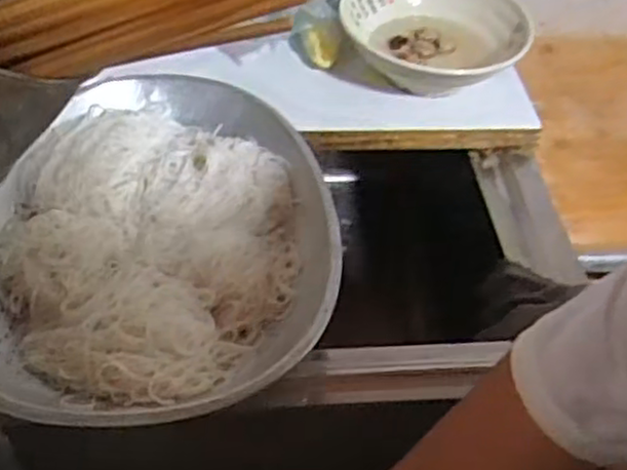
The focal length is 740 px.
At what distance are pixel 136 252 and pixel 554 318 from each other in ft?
1.13

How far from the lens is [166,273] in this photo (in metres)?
0.60

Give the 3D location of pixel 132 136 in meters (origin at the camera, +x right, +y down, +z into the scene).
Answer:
(-0.167, -0.091, 0.677)

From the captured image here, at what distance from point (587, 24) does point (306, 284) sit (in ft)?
2.12

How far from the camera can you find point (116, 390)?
514mm

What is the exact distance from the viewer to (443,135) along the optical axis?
2.510 ft

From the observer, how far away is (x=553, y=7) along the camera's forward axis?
0.97 meters

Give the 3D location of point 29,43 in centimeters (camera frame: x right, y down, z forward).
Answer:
(-15.0, -10.1, 38.5)

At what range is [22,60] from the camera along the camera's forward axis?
0.38 meters

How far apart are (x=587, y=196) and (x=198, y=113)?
435 mm

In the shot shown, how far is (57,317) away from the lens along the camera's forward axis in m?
0.56

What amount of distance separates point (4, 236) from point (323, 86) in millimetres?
370

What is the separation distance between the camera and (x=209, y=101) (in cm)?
72.2

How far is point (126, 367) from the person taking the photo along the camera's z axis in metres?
0.52

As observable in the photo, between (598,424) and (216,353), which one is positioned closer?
(598,424)

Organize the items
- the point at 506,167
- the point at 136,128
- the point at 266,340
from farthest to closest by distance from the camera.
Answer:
the point at 506,167
the point at 136,128
the point at 266,340

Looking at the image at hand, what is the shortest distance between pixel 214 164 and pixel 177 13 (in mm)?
283

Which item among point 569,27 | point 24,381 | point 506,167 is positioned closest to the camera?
point 24,381

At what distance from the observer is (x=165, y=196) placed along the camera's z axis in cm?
64.0

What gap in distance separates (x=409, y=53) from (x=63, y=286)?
0.43 m

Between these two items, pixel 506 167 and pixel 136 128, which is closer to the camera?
pixel 136 128

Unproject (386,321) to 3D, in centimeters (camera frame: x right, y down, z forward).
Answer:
(8.7, 10.3, 88.0)

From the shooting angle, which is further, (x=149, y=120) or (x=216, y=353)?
(x=149, y=120)
